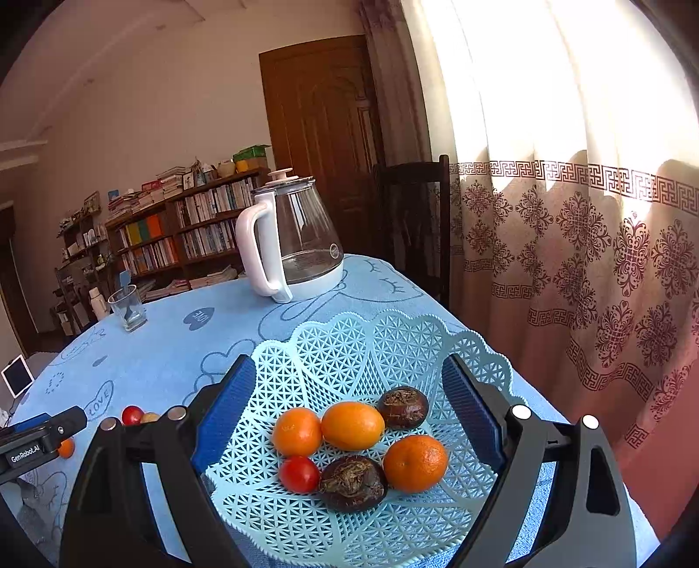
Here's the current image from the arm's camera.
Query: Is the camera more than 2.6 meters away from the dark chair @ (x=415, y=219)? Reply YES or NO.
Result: NO.
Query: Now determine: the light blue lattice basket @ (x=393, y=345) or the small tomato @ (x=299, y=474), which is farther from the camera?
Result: The light blue lattice basket.
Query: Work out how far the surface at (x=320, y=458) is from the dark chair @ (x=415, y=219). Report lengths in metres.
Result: 1.206 meters.
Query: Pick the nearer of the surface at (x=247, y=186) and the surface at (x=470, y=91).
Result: The surface at (x=470, y=91).
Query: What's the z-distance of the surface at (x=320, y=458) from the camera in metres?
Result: 0.169 meters.
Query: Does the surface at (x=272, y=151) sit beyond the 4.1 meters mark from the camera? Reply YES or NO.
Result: NO.
